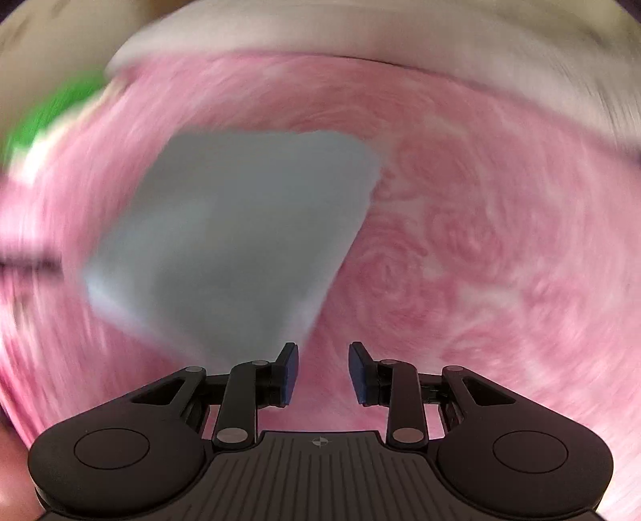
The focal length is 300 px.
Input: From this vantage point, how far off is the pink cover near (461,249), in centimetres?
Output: 31.7 centimeters
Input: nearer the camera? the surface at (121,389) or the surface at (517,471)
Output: the surface at (517,471)
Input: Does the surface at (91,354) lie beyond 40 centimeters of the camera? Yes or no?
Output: no
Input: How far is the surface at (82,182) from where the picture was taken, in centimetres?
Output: 41.1 centimeters
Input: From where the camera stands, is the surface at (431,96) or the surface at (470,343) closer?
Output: the surface at (470,343)
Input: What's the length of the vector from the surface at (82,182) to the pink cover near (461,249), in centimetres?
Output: 64.2 centimeters
